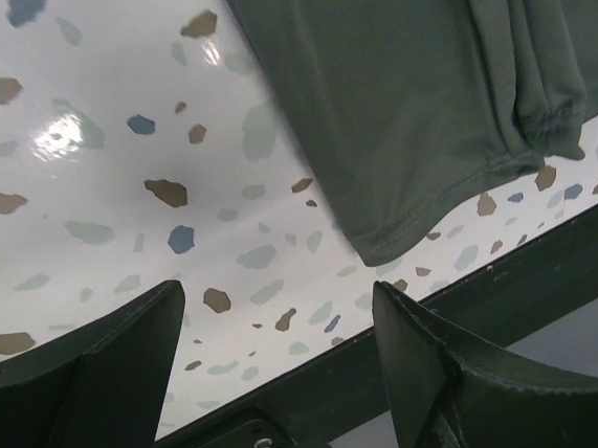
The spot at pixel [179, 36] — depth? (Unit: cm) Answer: 13.7 cm.
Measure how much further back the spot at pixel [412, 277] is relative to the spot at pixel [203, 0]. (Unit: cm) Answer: 12.3 cm.
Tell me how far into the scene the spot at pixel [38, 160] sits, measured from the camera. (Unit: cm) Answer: 14.7 cm.
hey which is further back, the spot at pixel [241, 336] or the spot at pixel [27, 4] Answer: The spot at pixel [241, 336].
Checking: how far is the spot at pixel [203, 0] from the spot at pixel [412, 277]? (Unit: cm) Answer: 19.3 cm.
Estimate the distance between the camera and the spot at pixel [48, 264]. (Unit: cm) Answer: 17.3 cm.
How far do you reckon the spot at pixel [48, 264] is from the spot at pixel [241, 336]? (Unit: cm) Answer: 11.0 cm.
